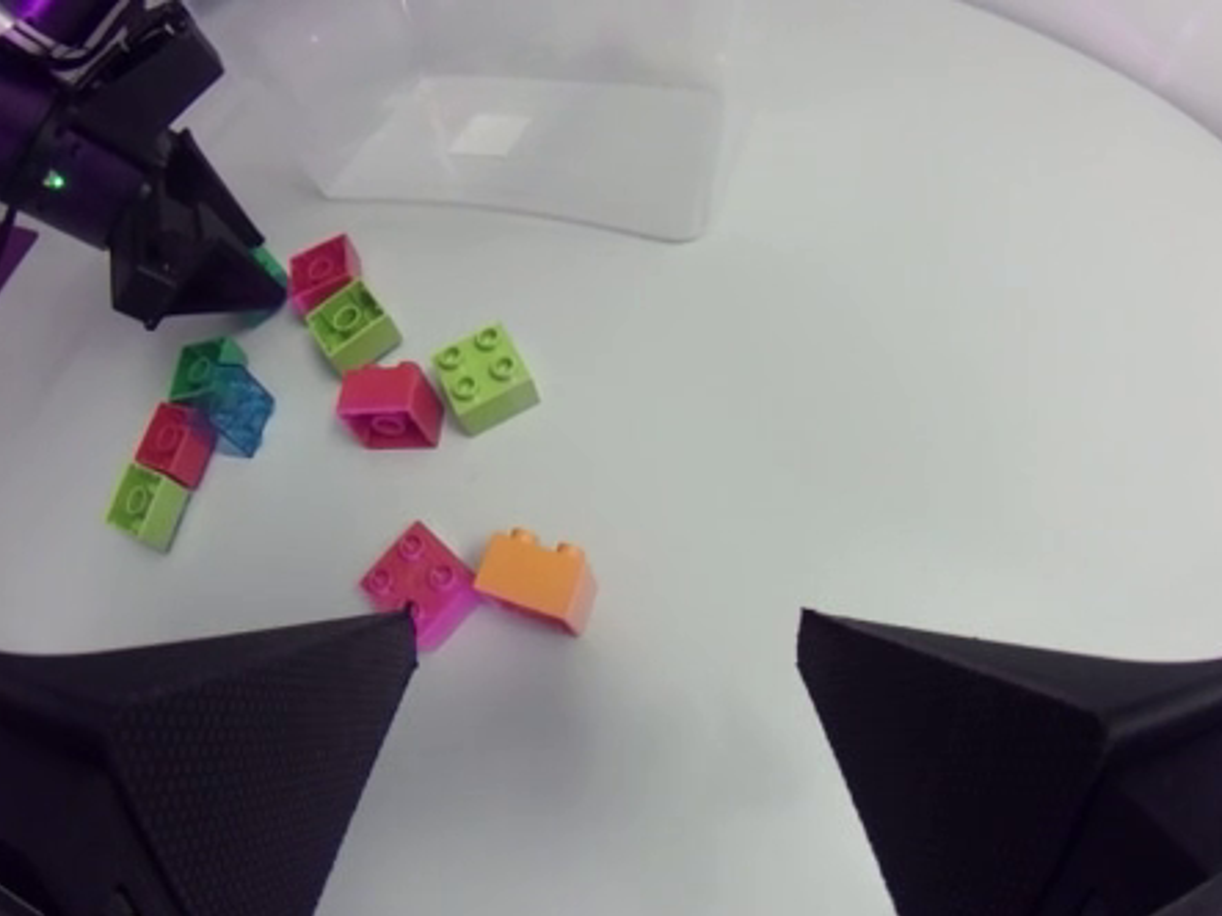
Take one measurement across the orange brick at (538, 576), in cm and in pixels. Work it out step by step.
True span ≈ 2.2 cm
Endpoints: (523, 614), (551, 545)
Apparent span = √((551 − 523)² + (614 − 545)²) = 74 px
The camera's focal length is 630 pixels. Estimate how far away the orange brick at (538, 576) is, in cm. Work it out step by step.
Depth = focal length × true span / apparent span = 630 × 2.2 / 74 = 18.7 cm
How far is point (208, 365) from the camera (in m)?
0.249
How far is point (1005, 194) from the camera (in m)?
0.282
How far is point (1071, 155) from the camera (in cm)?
29.9
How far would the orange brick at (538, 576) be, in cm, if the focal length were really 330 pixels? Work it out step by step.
Depth = focal length × true span / apparent span = 330 × 2.2 / 74 = 9.8 cm
